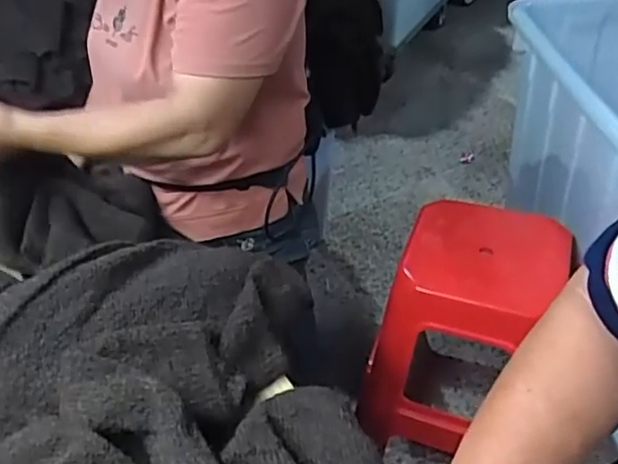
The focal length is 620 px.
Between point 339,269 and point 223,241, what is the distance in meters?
0.97

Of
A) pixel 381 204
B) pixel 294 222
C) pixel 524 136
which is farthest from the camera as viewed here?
pixel 381 204

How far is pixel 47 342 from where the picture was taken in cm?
63.3

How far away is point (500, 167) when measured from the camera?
7.699 feet

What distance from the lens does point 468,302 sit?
1.13m

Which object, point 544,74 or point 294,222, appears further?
point 544,74

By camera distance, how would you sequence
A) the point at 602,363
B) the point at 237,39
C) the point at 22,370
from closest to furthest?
the point at 602,363, the point at 22,370, the point at 237,39

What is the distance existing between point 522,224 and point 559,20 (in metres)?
0.51

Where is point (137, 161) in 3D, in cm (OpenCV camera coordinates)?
(-20.3, -8.3, 71.9)

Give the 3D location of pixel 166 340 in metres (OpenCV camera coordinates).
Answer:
(-0.154, 0.117, 0.650)

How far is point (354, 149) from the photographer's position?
7.697 ft

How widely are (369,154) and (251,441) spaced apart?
1890mm

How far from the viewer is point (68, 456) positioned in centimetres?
51.5

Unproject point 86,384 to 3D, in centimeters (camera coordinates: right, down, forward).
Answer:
(-21.8, 14.9, 58.3)

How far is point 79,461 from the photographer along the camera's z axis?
0.51m

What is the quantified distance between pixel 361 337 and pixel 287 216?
76.8cm

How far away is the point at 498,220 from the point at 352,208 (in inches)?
33.90

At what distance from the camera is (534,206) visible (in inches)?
58.93

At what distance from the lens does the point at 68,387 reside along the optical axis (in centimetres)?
58.3

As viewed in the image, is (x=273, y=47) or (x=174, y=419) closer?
(x=174, y=419)

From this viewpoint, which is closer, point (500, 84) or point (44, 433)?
point (44, 433)

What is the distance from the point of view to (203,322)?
2.232ft

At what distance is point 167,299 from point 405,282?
0.61 meters
